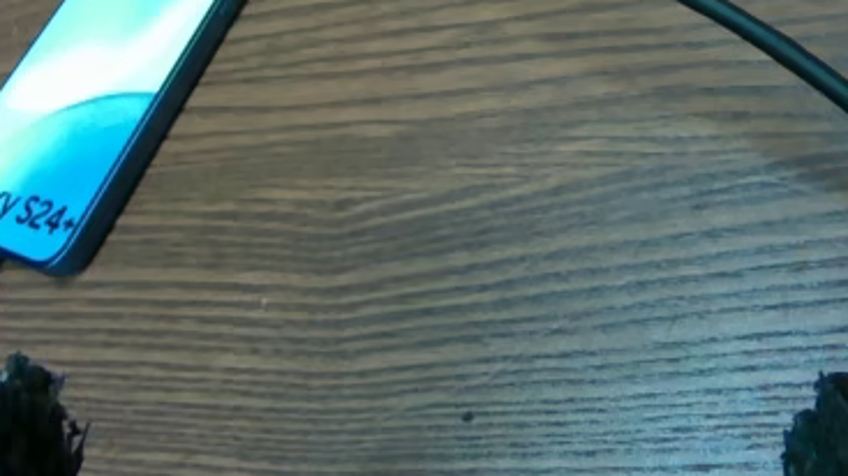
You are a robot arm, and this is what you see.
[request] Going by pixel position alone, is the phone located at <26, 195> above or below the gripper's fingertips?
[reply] above
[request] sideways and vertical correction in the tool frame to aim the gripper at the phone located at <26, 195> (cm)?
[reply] 12.3 centimeters to the left, 3.5 centimeters down
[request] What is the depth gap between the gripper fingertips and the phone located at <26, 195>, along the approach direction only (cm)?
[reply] 11.6 centimeters
